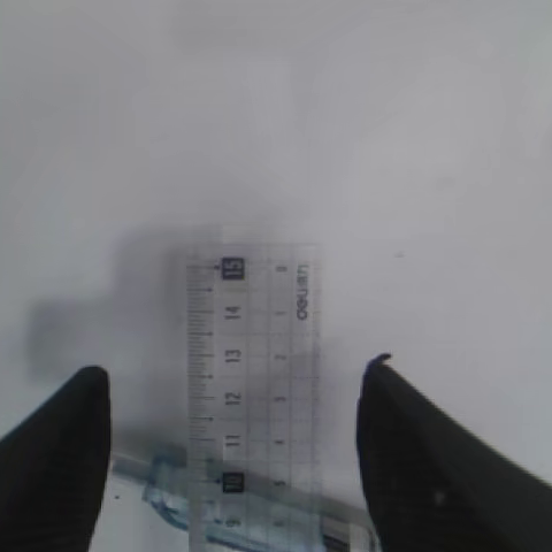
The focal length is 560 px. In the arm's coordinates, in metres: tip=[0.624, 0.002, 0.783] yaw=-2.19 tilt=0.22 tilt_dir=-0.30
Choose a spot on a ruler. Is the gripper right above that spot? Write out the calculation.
Ruler: pixel (252, 293)
Going straight down, the gripper lands at: (239, 376)
Error right in the picture ≈ 0.003 m
Error up in the picture ≈ 0.020 m
Picture right, in the arm's axes = (cos(yaw), sin(yaw)) = (cos(-2.19), sin(-2.19)) = (-0.580, -0.814)
Picture up, in the arm's axes = (-sin(yaw), cos(yaw)) = (0.814, -0.580)
Move = error right × picture right + error up × picture up = 0.003 × (-0.580, -0.814) + 0.020 × (0.814, -0.580) = (0.015, -0.014) m
Goal = tip + move = (0.624, 0.002) + (0.015, -0.014) = (0.639, -0.012) m
Distance to move = √(0.015² + (-0.014)²) = 0.021 m
Lined up (within 0.02 m)? 0.021 ≥ 0.02, so no
